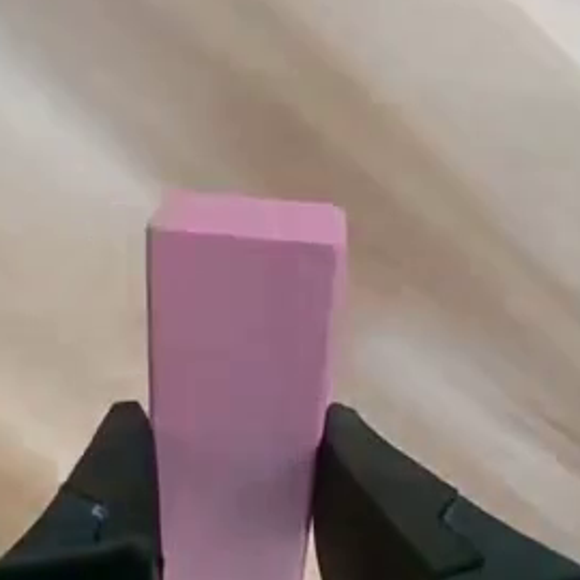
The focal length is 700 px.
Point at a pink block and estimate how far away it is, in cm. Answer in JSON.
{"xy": [245, 254], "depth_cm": 8.2}
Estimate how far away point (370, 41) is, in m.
0.179
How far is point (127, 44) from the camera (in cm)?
18.8
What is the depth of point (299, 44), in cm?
18.1
